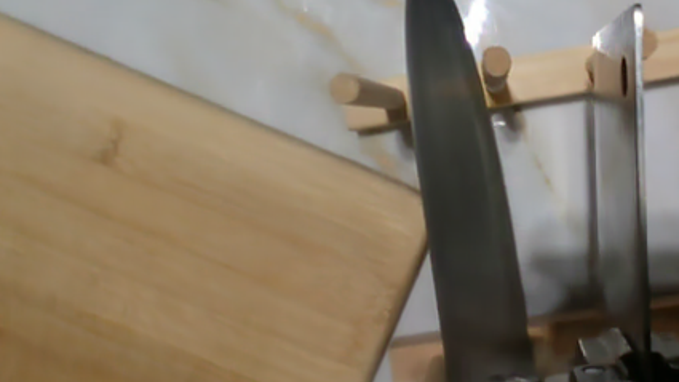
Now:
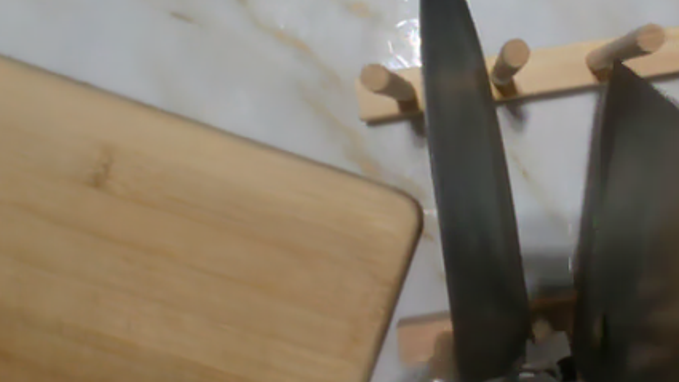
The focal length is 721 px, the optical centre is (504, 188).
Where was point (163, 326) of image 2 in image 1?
[160, 313]
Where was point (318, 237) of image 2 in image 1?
[327, 231]
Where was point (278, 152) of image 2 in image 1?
[292, 140]
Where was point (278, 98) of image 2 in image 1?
[296, 84]
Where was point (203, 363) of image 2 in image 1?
[199, 355]
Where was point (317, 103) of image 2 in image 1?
hidden
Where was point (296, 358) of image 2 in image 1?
[295, 357]
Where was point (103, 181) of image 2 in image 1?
[110, 158]
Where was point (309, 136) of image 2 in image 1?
[325, 126]
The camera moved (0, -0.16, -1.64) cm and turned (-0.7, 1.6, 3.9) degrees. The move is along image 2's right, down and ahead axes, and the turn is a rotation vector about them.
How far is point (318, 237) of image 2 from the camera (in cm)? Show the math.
Same point in image 1: (327, 231)
Lens distortion: small
With the camera's turn undone = (327, 231) rotated by (0.7, -1.6, -3.9) degrees = (309, 235)
Parallax in x = 309 - 318 = -9 px, too small to triangulate
Depth ≈ 31.2 cm
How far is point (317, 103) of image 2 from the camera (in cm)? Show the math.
Same point in image 1: hidden, so can't triangulate
Depth ≈ 32.5 cm
